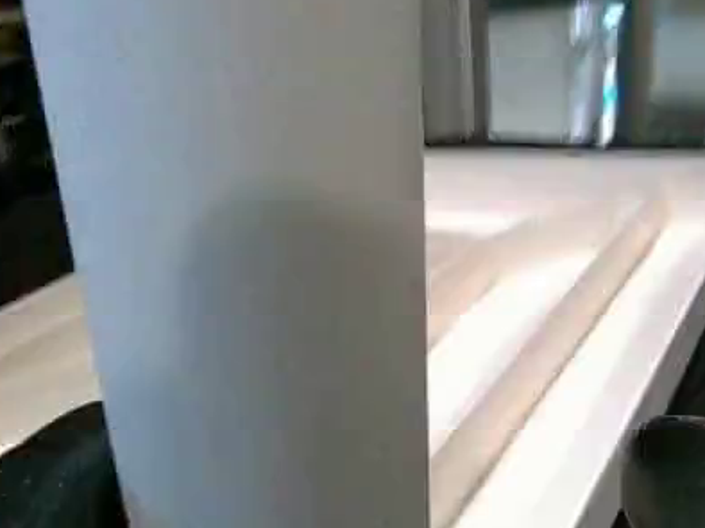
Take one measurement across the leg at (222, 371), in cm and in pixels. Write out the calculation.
True size ≈ 3.6 cm
Edges: (98, 374), (424, 367)
Size in pixels = √((424 - 98)² + (374 - 367)²) = 326 px
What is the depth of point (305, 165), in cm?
6.4
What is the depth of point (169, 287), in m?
0.068
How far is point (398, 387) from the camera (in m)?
0.078
